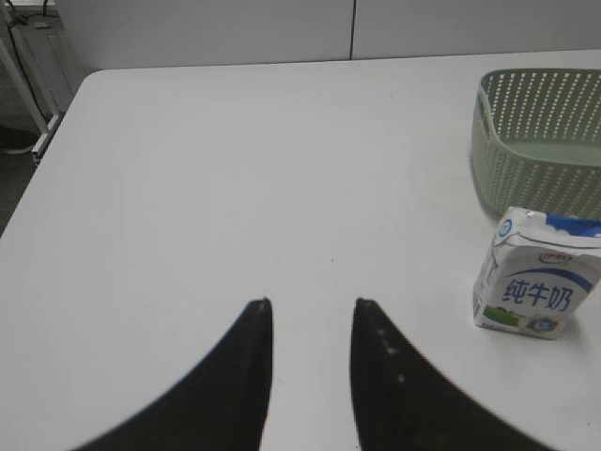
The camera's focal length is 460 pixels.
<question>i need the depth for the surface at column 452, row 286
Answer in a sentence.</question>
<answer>The surface at column 452, row 286 has a depth from the camera of 40.1 cm.</answer>
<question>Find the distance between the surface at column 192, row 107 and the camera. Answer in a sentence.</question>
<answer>From where the picture was taken, the surface at column 192, row 107 is about 59.8 cm away.</answer>
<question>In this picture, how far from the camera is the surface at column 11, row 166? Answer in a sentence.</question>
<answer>The camera's distance to the surface at column 11, row 166 comes out to 157.0 cm.</answer>
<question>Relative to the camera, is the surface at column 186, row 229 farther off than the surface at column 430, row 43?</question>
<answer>No</answer>
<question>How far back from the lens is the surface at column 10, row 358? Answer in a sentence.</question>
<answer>The depth of the surface at column 10, row 358 is 35.7 cm.</answer>
